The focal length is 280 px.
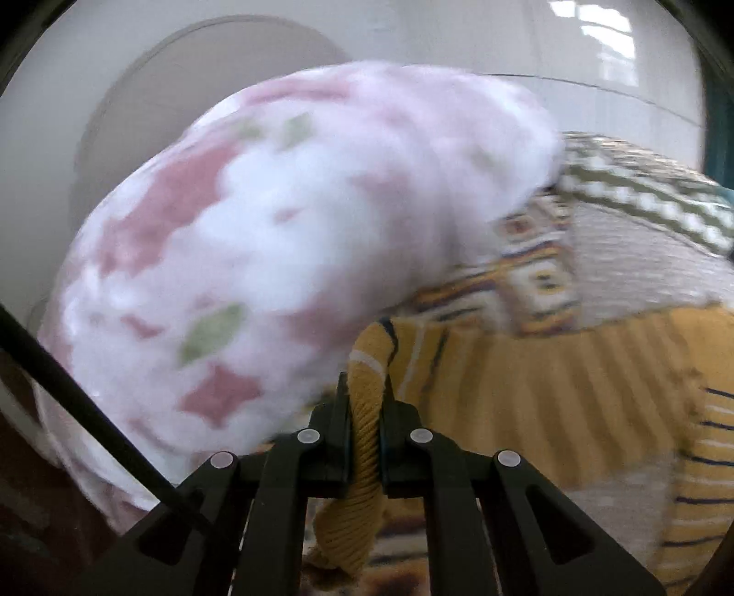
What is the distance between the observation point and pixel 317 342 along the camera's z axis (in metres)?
0.199

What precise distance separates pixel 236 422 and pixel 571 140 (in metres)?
0.627

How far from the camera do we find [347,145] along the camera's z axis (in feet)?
0.638

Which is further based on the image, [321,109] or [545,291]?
[545,291]

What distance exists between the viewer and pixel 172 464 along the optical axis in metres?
0.137

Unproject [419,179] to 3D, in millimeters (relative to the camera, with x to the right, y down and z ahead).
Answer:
(47, -109, 220)

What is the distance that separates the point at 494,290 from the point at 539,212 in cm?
23.3

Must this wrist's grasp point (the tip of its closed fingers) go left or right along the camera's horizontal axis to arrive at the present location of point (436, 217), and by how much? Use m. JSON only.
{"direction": "right", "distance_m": 0.066}

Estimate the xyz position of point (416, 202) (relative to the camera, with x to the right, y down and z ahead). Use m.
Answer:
(0.045, -0.092, 0.234)

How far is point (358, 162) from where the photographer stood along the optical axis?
0.653ft

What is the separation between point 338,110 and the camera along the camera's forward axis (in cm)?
19.1

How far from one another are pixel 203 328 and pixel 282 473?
0.128m

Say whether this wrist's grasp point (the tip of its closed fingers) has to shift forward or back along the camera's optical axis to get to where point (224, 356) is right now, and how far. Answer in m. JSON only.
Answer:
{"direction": "forward", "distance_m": 0.031}

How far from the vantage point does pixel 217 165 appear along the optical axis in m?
0.176

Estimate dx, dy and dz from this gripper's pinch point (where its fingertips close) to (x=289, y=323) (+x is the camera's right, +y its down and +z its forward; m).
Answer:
(-0.051, -0.024, 0.056)

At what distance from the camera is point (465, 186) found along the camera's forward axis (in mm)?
231

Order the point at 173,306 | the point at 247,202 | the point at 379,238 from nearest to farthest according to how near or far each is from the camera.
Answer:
1. the point at 173,306
2. the point at 247,202
3. the point at 379,238

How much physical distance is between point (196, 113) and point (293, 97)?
71.3 cm

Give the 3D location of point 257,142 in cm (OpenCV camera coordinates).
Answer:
(-8.5, -12.9, 18.3)

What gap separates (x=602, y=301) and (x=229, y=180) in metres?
0.388

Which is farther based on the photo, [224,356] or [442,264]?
[442,264]

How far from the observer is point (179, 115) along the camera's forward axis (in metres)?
0.554

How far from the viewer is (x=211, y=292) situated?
0.162 meters

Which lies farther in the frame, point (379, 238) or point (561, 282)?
point (561, 282)

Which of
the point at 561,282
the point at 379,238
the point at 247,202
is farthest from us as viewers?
the point at 561,282

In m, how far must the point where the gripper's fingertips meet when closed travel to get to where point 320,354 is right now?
0.078

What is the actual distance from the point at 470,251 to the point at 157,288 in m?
0.314
